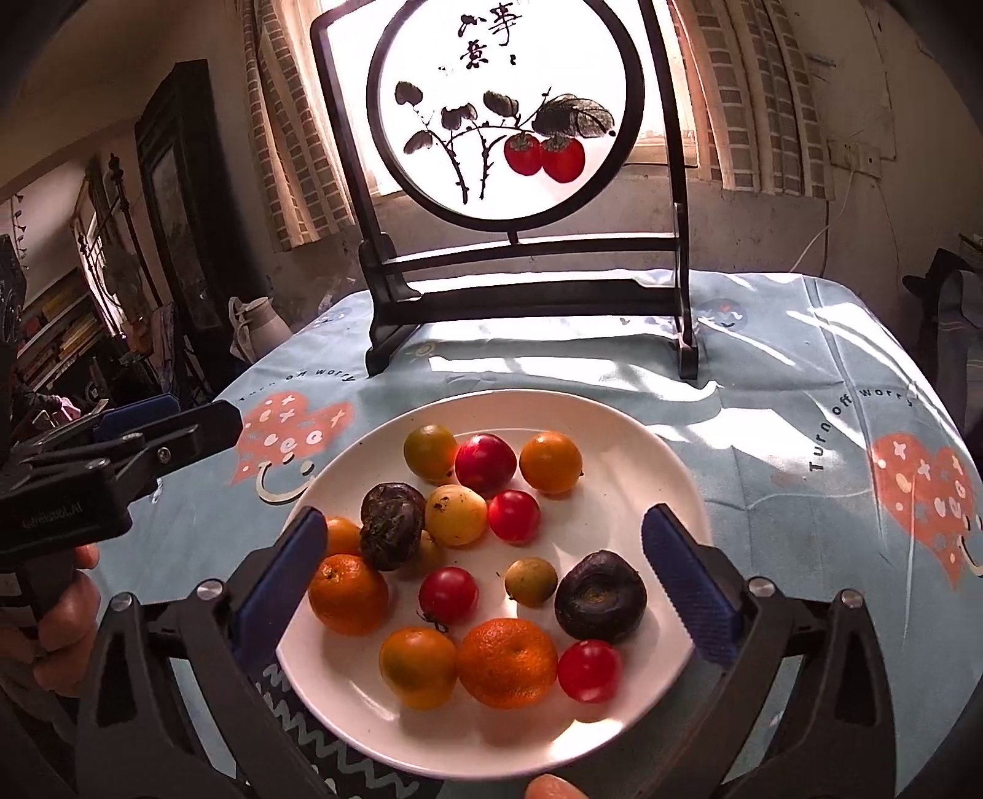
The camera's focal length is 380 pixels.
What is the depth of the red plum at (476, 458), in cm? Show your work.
Actual span ≈ 3.8 cm
Opposite edges: (458, 448), (510, 479)
Apparent span = √((510 − 458)² + (479 − 448)²) = 61 px
Distance from the camera = focal length × actual span / apparent span = 380 × 3.8 / 61 = 23.7 cm
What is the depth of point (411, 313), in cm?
44.9
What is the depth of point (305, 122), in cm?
79.6
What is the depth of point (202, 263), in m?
1.135
